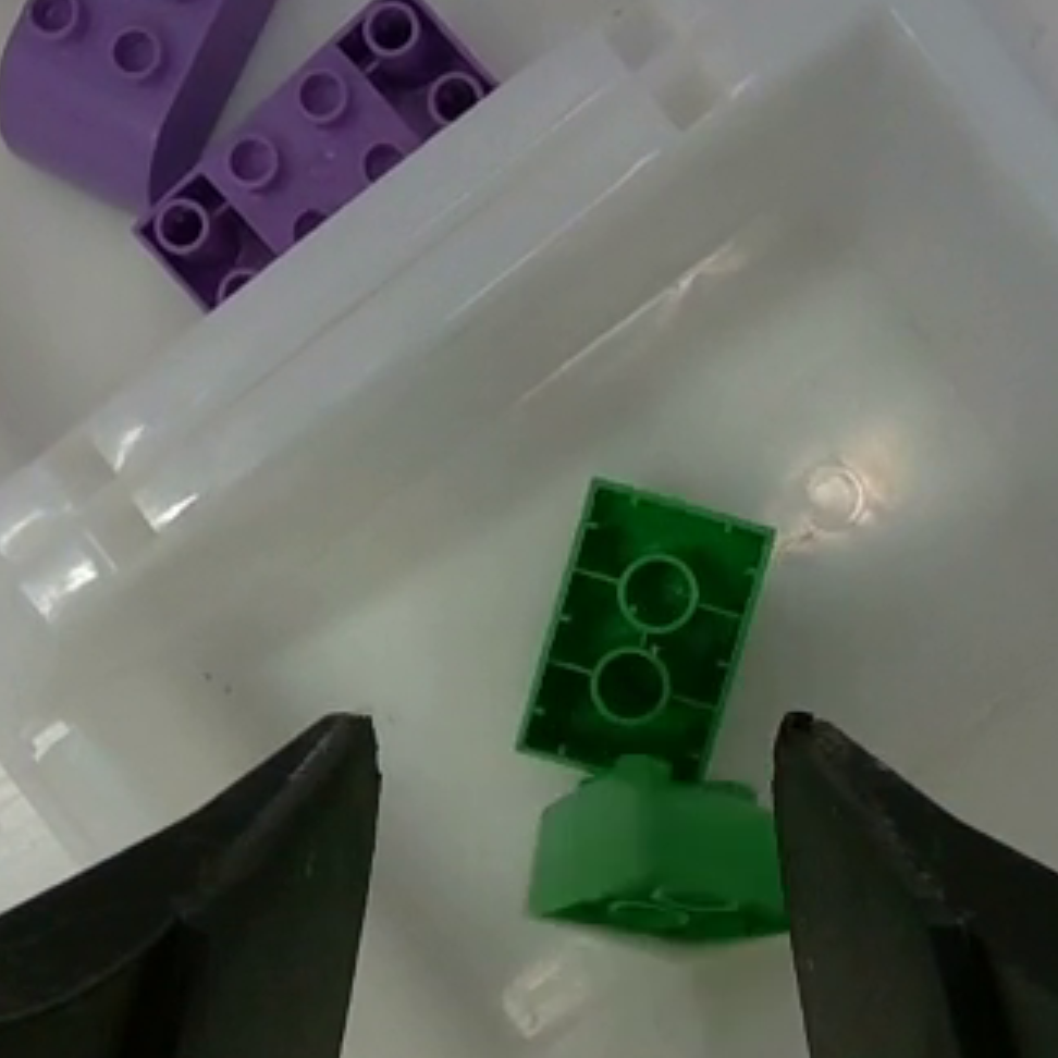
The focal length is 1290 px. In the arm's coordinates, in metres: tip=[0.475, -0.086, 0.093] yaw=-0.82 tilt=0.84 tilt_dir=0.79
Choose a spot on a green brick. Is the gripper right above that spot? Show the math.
Green brick: pixel (664, 573)
Going straight down, the gripper lands at: (594, 686)
Gap right in the picture: about 0.012 m
Gap up in the picture: about 0.019 m
Picture right, in the arm's axes = (cos(yaw), sin(yaw)) = (cos(-0.82), sin(-0.82)) = (0.682, -0.731)
Picture up, in the arm's axes = (-sin(yaw), cos(yaw)) = (0.731, 0.682)
Move = gap right * picture right + gap up * picture up = 0.012 * (0.682, -0.731) + 0.019 * (0.731, 0.682) = (0.022, 0.004) m
Goal = tip + move = (0.475, -0.086) + (0.022, 0.004) = (0.497, -0.082) m
Length of the move = sqrt(0.022^2 + 0.004^2) = 0.022 m
Lined up (within 0.02 m)? 0.022 >= 0.02, so no
